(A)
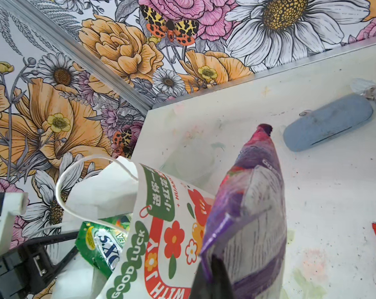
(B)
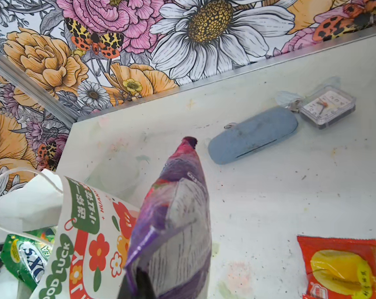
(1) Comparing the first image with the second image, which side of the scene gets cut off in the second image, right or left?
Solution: Left.
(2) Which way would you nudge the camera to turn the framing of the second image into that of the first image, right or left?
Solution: Left.
